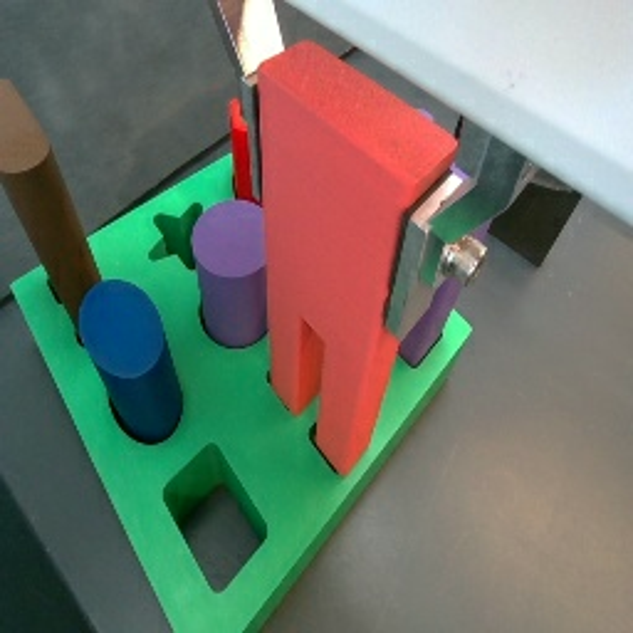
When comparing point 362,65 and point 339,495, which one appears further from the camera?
point 362,65

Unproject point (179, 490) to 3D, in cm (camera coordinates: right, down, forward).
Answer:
(-7.5, 7.5, 22.4)

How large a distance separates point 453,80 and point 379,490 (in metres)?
0.231

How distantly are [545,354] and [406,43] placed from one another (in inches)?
12.73

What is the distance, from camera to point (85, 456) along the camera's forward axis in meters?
0.261

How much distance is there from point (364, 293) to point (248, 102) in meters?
0.067

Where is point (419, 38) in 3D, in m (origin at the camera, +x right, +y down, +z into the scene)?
(0.022, -0.041, 0.075)

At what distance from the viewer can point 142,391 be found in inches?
7.44

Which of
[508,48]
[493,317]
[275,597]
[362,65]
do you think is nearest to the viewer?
[508,48]

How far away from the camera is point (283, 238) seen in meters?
0.158

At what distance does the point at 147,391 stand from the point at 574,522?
288 mm

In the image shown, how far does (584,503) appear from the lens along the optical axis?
10.83 inches

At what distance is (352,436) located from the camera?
0.189 metres

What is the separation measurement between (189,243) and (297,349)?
0.174m

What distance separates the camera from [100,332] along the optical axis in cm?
19.1

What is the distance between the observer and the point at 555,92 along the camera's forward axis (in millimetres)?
63

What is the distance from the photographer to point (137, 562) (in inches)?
9.19

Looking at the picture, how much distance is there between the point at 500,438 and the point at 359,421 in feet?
0.553

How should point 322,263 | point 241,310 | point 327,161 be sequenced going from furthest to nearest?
point 241,310
point 322,263
point 327,161

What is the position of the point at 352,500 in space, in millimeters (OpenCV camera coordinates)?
(27, 86, 245)

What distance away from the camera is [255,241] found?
0.229 meters

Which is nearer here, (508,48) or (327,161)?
(508,48)

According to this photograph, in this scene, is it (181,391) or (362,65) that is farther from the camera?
(362,65)
